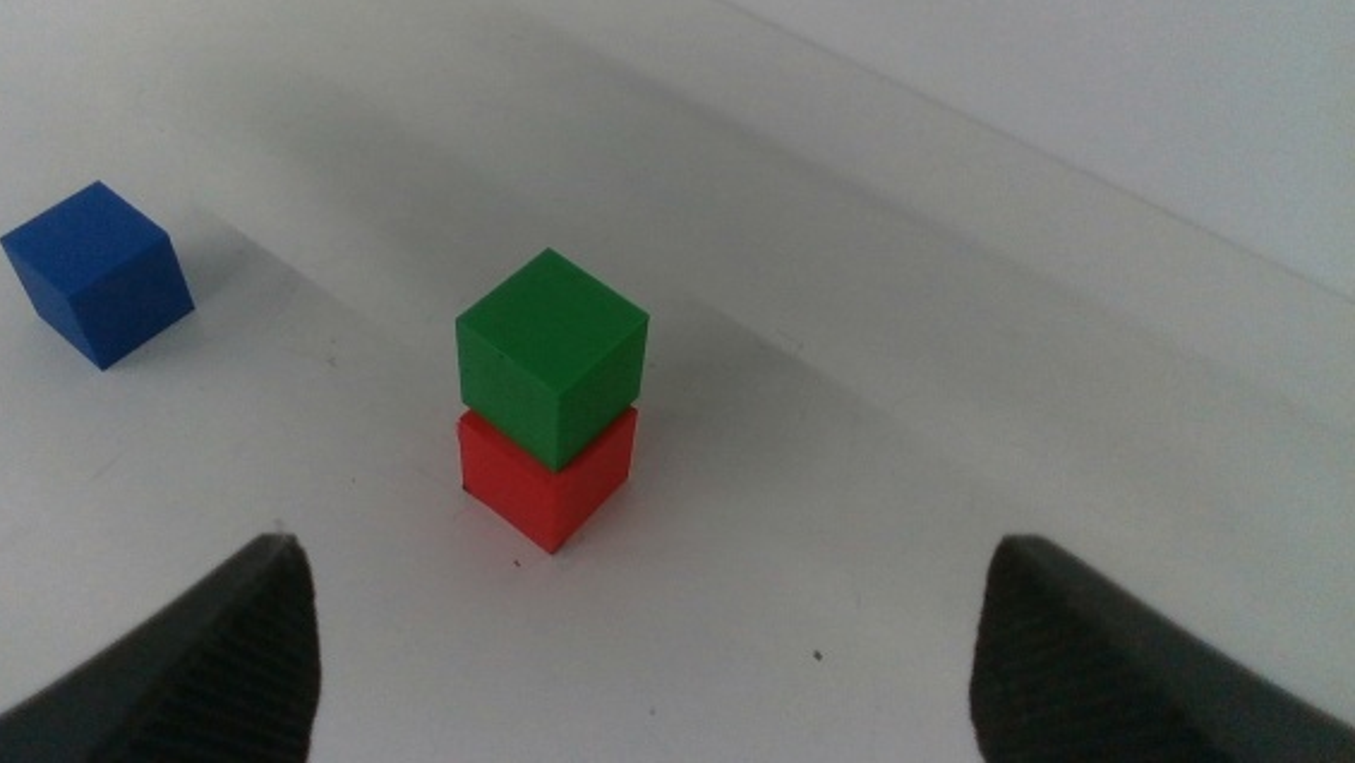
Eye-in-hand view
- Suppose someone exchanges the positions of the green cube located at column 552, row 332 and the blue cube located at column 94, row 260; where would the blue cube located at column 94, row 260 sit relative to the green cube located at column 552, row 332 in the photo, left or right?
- right
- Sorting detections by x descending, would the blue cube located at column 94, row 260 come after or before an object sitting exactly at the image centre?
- after
